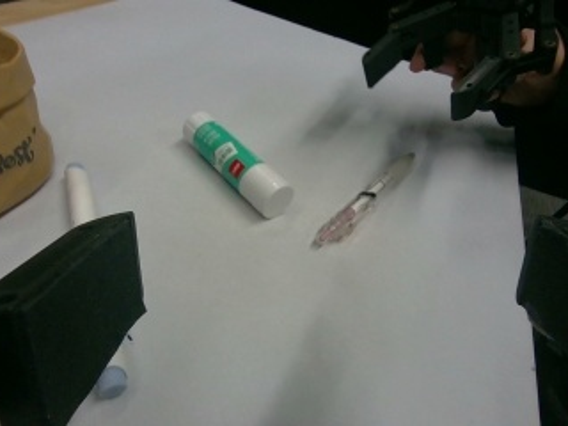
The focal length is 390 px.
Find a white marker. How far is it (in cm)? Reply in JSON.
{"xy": [110, 386], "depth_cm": 15.0}
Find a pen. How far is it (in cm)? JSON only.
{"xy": [336, 229], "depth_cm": 24.9}
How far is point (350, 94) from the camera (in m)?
0.412
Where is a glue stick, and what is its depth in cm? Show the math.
Pixel: (258, 181)
Endpoints: (224, 177), (250, 149)
Size in pixels = sqrt((250 - 224)^2 + (177 - 149)^2) = 38 px
True size ≈ 2.4 cm
Depth = focal length * true size / size in pixels = 390 * 2.4 / 38 = 24.6 cm
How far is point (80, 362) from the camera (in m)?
0.067
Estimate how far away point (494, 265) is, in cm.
26.0
